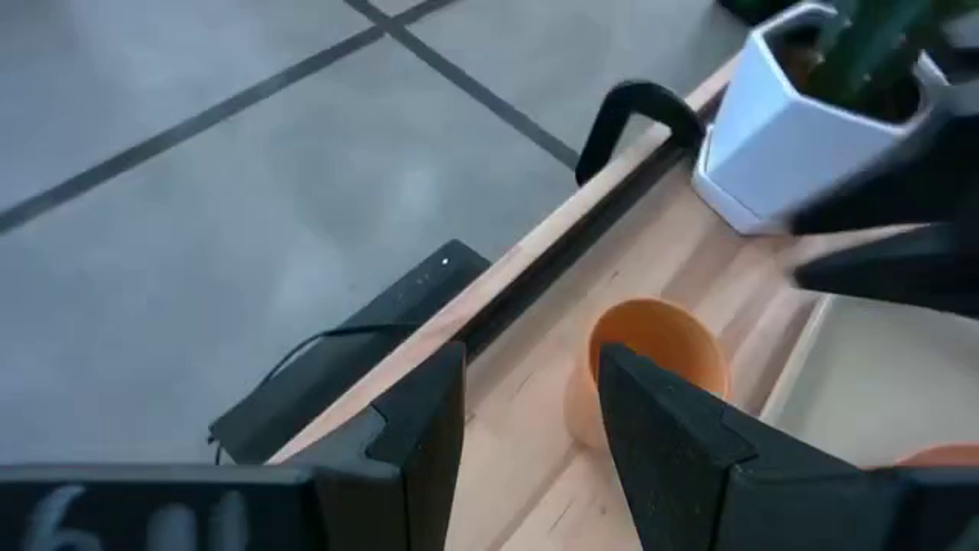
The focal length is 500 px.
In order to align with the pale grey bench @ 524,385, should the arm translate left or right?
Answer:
Not in this picture.
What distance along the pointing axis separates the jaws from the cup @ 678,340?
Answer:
Around 15.5 cm.
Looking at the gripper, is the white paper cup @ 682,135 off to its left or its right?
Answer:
Not in this picture.
